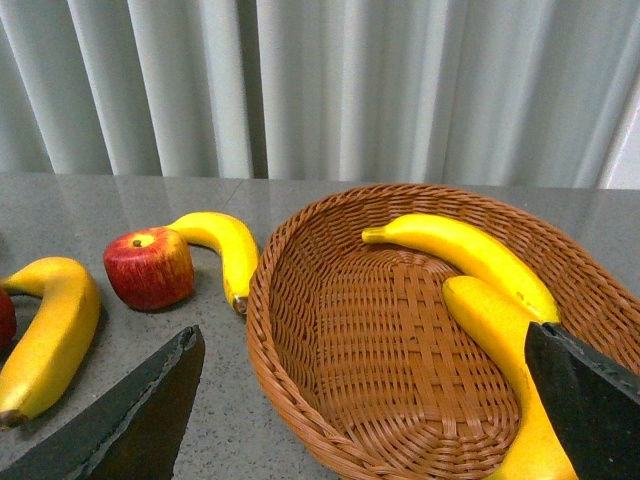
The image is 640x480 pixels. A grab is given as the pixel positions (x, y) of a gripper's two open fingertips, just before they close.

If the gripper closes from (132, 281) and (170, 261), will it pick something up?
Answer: No

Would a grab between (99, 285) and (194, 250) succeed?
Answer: Yes

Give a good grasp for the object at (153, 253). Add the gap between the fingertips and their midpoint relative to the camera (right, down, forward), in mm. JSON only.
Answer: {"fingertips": [[98, 286], [202, 257]], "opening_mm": 90, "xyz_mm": [-152, 24, 357]}

